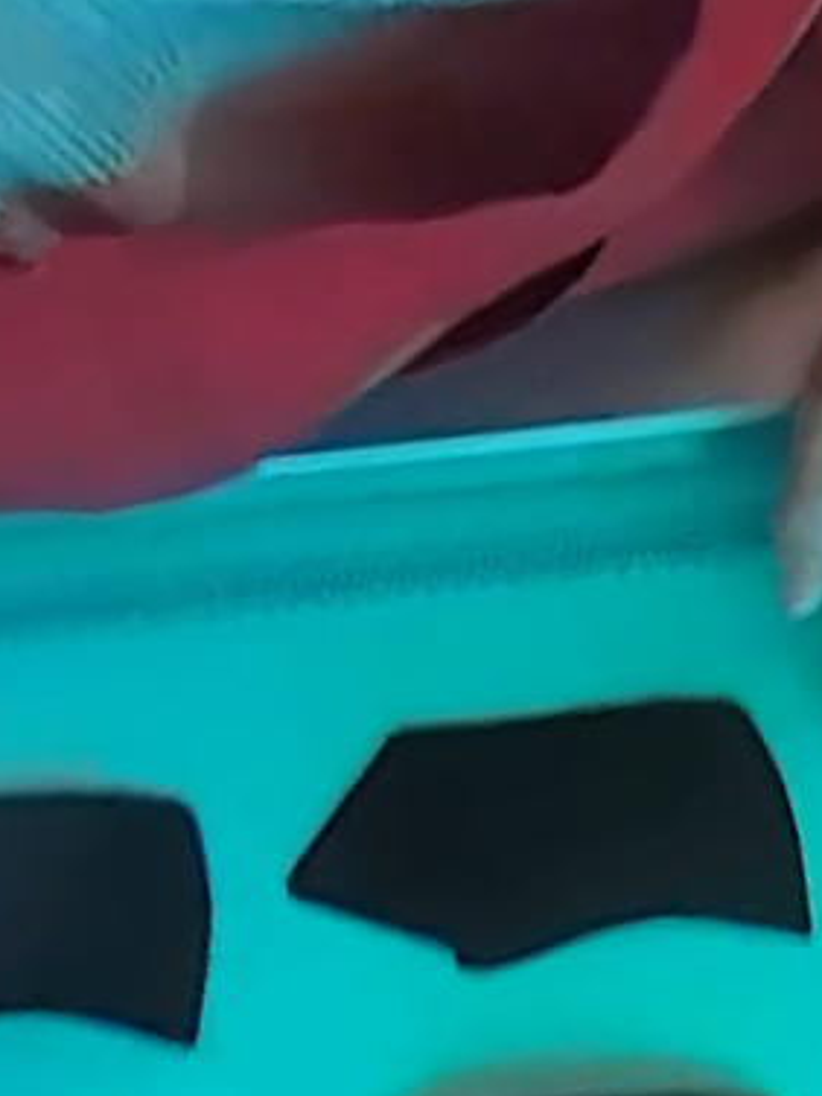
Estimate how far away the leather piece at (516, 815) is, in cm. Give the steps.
Endpoints: (288, 878), (796, 822)
Real span ~ 13.7 cm
Span in pixels = sqrt((796 - 288)**2 + (878 - 822)**2) = 511 px
Focal length ~ 1880 px
Distance = focal length * real span / span in pixels = 1880 * 13.7 / 511 = 50.4 cm
